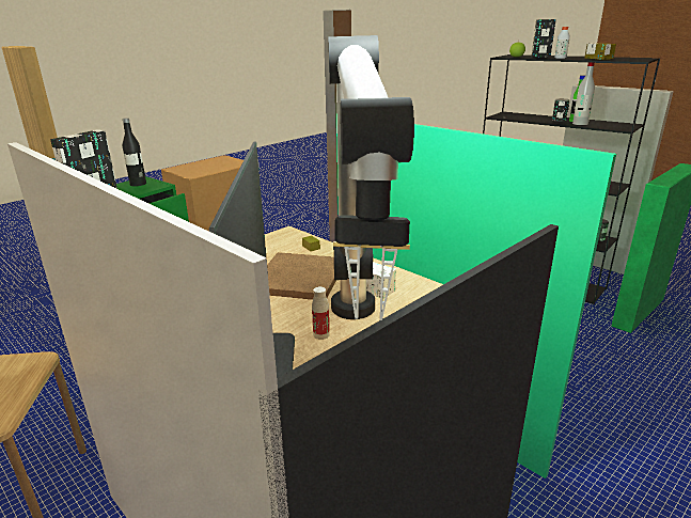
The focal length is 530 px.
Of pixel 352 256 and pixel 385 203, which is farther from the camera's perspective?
pixel 352 256

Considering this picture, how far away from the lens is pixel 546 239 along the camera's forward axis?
1.284 metres

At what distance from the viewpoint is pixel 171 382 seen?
3.318 ft

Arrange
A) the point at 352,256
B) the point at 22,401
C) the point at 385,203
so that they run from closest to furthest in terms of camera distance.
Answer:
the point at 385,203
the point at 352,256
the point at 22,401

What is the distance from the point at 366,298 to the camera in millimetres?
1468

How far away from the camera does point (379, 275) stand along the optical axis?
1.516m

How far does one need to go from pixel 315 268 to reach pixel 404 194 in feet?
1.692

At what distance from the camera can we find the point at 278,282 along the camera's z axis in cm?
158.7

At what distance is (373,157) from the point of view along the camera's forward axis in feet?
2.557

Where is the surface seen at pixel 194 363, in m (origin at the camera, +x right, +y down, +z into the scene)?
(-0.257, 0.178, 0.896)

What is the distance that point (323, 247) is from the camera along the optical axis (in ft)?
6.183

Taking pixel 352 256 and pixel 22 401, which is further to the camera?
pixel 22 401

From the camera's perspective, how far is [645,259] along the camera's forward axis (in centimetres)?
262.4

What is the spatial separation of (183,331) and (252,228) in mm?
386

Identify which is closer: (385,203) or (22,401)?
(385,203)

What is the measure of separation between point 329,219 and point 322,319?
1662mm

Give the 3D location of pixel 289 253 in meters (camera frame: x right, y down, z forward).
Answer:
(-0.186, -0.018, 1.779)

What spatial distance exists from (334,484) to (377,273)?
27.41 inches

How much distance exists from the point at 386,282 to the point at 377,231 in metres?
0.715

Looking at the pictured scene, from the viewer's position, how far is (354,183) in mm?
1263

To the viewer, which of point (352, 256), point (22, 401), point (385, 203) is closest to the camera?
point (385, 203)

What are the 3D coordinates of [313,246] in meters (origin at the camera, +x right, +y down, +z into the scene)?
(-0.112, -0.044, 1.849)

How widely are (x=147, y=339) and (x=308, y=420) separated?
398 millimetres
